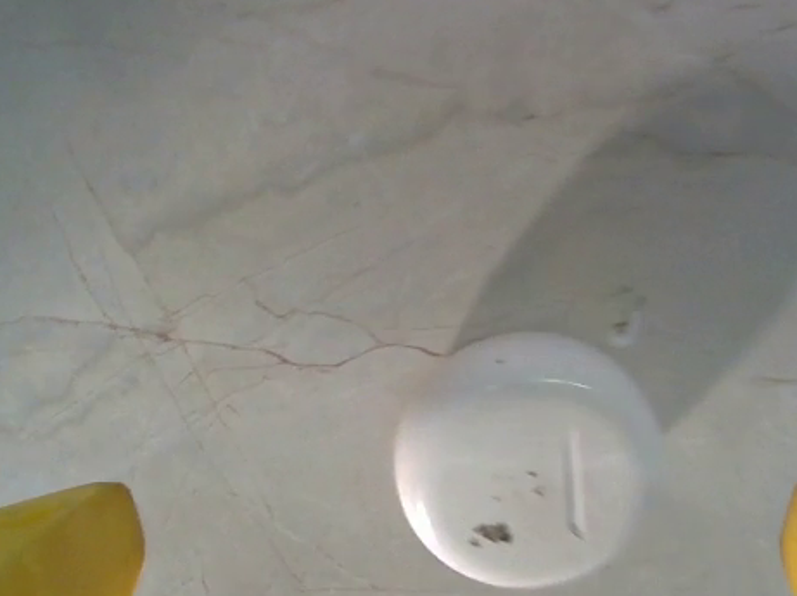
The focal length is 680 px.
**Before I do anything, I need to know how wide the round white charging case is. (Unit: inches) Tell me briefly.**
1.9 inches wide.

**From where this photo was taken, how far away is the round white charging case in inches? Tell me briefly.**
Maybe 4.6 inches.

